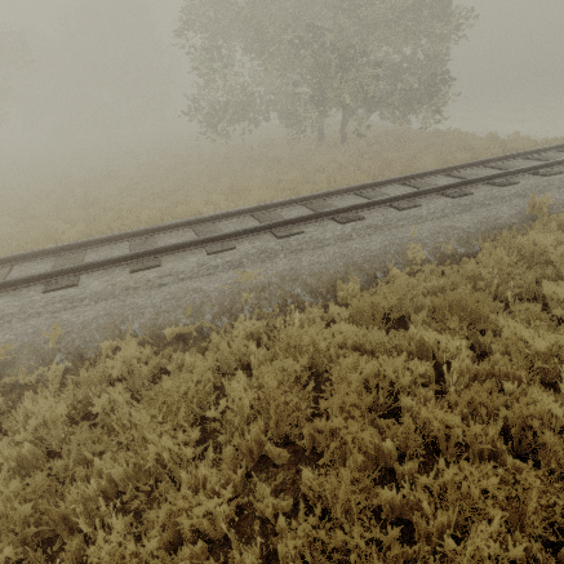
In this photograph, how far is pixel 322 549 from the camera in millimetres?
3072

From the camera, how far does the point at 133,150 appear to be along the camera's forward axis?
1187 inches

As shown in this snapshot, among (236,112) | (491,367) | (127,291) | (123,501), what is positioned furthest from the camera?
(236,112)

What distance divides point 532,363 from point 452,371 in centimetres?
88

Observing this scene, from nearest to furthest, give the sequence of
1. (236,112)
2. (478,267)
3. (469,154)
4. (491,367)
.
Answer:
(491,367), (478,267), (469,154), (236,112)

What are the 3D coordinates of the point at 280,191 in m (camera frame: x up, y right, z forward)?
(2.89, -0.03, 13.17)

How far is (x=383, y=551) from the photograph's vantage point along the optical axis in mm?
2980

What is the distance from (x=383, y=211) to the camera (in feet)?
29.3

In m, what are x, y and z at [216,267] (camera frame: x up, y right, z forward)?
(0.26, -1.16, 7.38)

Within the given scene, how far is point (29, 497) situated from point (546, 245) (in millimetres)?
7720

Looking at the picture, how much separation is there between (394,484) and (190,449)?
177cm

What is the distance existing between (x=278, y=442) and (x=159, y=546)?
1.46 metres

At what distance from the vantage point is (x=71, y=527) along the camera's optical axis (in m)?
3.68

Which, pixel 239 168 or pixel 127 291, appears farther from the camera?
pixel 239 168

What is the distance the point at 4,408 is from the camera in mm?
5051

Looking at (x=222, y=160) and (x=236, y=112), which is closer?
(x=236, y=112)

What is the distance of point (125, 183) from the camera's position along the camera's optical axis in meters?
17.8

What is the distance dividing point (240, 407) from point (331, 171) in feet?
42.1

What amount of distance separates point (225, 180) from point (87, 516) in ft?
47.3

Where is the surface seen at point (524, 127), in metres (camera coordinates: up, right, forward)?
(9.11, 14.26, 23.72)

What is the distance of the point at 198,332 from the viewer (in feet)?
20.2

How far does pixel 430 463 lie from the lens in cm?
386

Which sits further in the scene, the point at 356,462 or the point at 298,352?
the point at 298,352
